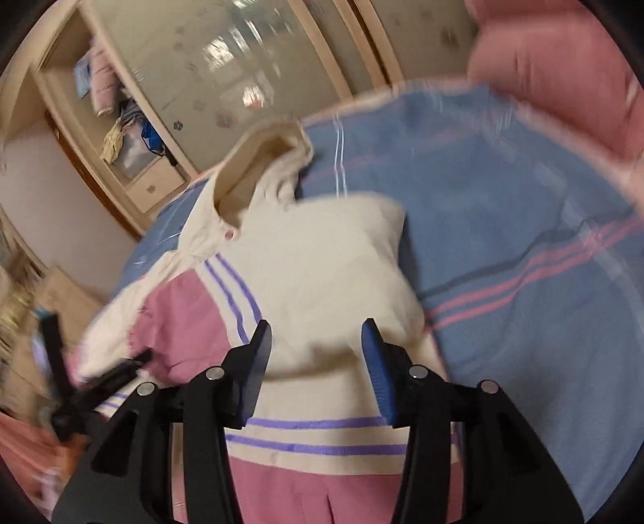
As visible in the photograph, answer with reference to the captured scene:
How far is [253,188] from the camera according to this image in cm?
44.8

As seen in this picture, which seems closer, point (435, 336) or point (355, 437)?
point (355, 437)

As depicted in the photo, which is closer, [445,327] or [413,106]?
[445,327]

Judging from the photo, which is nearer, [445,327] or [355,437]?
[355,437]

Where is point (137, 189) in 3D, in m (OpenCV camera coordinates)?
(-1.028, -0.419, 1.079)

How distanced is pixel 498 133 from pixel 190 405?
52.7cm

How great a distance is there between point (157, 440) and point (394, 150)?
493mm

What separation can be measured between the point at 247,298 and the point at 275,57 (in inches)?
35.23

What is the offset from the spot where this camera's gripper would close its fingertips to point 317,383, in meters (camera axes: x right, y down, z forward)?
(-0.002, 0.054, 0.042)

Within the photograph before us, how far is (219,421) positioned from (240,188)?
1.458ft

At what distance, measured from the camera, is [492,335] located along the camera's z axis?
151mm

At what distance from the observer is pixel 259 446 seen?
151 mm

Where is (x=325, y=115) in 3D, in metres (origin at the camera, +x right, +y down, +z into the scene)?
(0.023, -0.482, 0.708)

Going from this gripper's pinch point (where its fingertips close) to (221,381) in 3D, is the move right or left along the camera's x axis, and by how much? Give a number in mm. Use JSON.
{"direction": "left", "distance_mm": 34}

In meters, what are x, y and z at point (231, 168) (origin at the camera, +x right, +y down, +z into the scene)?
(-0.157, -0.171, 0.406)

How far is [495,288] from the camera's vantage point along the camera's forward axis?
178 mm

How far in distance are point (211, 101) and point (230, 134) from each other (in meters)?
0.173

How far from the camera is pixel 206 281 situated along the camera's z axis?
287mm

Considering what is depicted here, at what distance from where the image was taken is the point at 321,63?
68.7cm

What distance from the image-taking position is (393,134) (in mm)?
461

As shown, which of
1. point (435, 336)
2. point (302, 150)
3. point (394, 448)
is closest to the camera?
point (394, 448)

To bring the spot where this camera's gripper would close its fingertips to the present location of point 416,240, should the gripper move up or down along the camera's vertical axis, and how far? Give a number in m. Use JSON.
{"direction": "up", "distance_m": 0.062}

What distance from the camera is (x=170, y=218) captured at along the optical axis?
0.708 metres

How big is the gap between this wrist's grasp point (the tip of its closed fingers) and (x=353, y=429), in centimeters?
7.9

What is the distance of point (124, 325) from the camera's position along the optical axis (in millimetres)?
333

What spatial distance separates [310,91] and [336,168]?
569 mm

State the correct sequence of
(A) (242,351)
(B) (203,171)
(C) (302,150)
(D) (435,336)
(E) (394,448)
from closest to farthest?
(A) (242,351) < (E) (394,448) < (D) (435,336) < (C) (302,150) < (B) (203,171)
